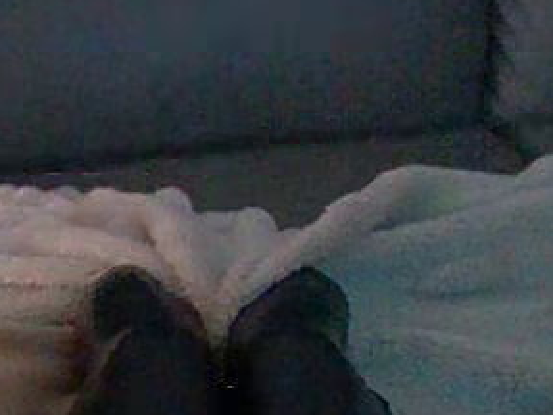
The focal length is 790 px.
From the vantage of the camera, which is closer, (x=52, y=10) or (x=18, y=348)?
(x=18, y=348)

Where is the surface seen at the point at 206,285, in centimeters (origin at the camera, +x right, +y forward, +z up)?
(-0.9, 10.0, -1.0)

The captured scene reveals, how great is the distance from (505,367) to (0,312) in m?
0.07

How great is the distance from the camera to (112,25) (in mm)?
663

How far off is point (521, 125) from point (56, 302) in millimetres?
708

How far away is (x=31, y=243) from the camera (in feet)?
0.40

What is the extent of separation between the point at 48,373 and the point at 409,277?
5.4cm

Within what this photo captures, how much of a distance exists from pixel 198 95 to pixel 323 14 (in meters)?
0.13

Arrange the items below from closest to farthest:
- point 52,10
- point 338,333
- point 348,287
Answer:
1. point 338,333
2. point 348,287
3. point 52,10

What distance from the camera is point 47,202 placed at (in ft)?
0.46

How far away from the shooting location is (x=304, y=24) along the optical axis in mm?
695

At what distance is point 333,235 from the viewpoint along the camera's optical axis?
10.9cm

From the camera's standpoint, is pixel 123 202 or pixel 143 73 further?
pixel 143 73

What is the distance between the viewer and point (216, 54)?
682mm

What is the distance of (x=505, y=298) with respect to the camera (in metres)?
0.12

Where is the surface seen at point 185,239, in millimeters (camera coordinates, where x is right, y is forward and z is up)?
(-13, 109, -4)

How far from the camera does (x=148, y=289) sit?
9.0 centimetres

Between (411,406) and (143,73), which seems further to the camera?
(143,73)

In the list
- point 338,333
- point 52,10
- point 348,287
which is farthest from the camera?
point 52,10

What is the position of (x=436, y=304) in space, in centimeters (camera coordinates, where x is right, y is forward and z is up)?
(2.3, 12.0, -1.5)

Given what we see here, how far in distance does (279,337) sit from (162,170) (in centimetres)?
60.9

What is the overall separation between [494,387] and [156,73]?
596mm

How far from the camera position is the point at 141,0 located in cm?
66.3
